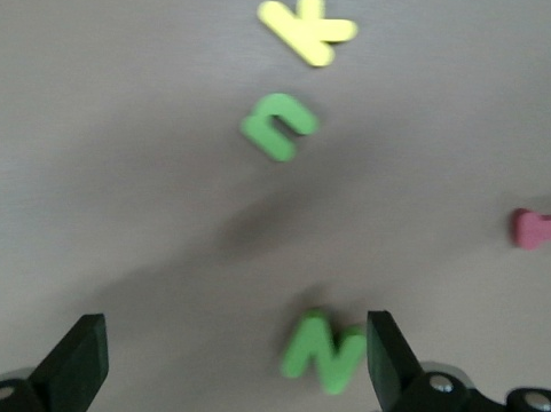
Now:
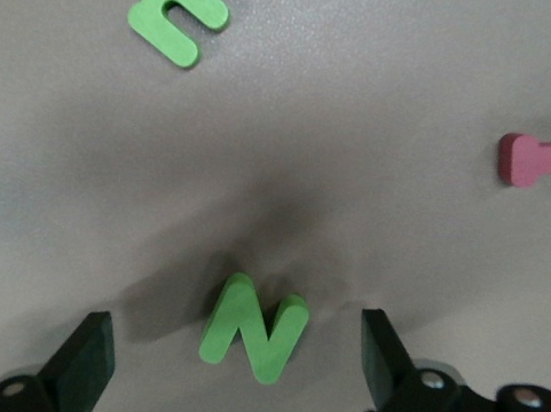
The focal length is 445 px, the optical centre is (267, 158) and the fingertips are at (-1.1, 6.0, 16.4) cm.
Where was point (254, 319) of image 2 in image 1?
[323, 344]
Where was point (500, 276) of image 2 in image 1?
[510, 315]
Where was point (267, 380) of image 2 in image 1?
[333, 391]
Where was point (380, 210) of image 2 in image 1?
[420, 263]
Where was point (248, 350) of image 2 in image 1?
[318, 368]
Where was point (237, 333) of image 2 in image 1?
[310, 355]
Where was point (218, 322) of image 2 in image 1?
[294, 345]
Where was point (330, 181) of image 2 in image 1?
[383, 242]
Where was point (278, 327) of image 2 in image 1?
[342, 351]
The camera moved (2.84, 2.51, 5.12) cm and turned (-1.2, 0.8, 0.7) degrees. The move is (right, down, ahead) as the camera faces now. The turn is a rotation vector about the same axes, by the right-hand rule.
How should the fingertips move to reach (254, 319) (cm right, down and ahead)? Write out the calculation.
In image 1: (323, 344)
Lens distortion: small
Without the rotation = (323, 344) rotated by (1.2, -0.8, -0.7) degrees = (318, 332)
Shift in x = 318 - 254 = 64 px
Pixels from centre = 318 - 267 = 51 px
Depth = (focal length · move right - pixels from centre · move ahead) / shift = (445 · 2.84 - 51 · 5.12) / 64 = (1263.8 - 261.12) / 64 = 1002.68 / 64 = 15.7 cm
Right of the camera = (x - centre x) · depth / focal length = (254 - 267) · 15.7 / 445 = -0.5 cm
Down from the camera = (y - centre y) · depth / focal length = (319 - 158) · 15.7 / 445 = 5.7 cm
Offset = (right, down, depth) - fingertips = (-0.5, 5.7, 15.7) - (-1.1, 6.0, 16.4) = (0.6, -0.3, -0.7) cm
If I closed now, would that point be between the fingertips? yes
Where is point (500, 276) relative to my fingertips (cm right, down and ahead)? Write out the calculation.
In image 1: (510, 315)
Lens distortion: small
Without the rotation = (510, 315) rotated by (1.2, -0.8, -0.7) degrees = (502, 301)
Shift in y = 301 - 276 = 25 px
Pixels from centre = 301 - 158 = 143 px
Depth = (focal length · move down - pixels from centre · move ahead) / shift = (445 · 2.51 - 143 · 5.12) / 25 = (1116.95 - 732.16) / 25 = 384.79 / 25 = 15.4 cm
Right of the camera = (x - centre x) · depth / focal length = (500 - 267) · 15.4 / 445 = 8.1 cm
Down from the camera = (y - centre y) · depth / focal length = (276 - 158) · 15.4 / 445 = 4.1 cm
Offset = (right, down, depth) - fingertips = (8.1, 4.1, 15.4) - (-1.1, 6.0, 16.4) = (9.2, -1.9, -1.0) cm
If I closed now, would that point be between the fingertips? no
